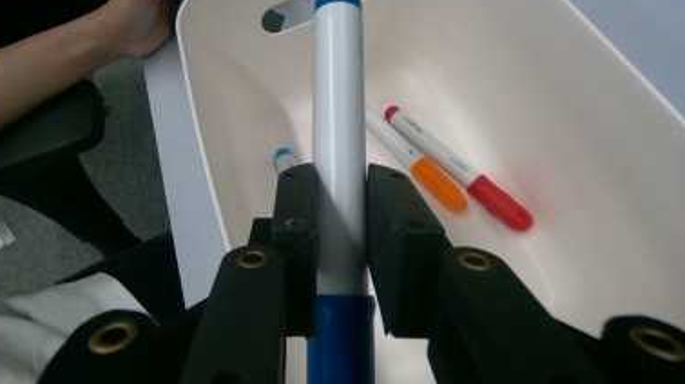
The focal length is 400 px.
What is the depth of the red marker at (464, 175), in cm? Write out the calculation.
Physical size: about 13.2 cm
Opposite edges: (386, 113), (527, 226)
Size in the image = sqrt((527 - 386)^2 + (226 - 113)^2) = 181 px
Depth = focal length * physical size / size in the image = 400 * 13.2 / 181 = 29.2 cm
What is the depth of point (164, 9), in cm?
37.5
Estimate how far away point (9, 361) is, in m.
0.330
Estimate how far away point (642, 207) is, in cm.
18.2
